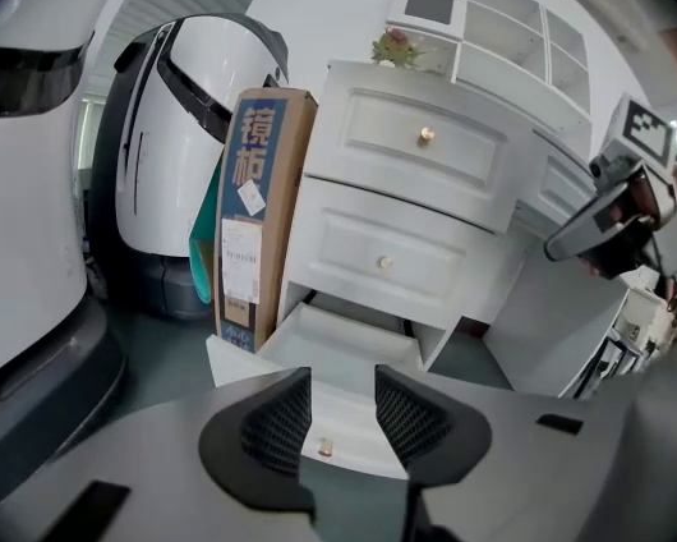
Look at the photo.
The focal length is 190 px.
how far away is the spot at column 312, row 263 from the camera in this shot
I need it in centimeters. 39
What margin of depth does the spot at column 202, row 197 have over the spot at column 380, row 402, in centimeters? 35
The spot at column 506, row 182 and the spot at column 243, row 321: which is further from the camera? spot at column 243, row 321
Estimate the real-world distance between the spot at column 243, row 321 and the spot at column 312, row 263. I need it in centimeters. 25
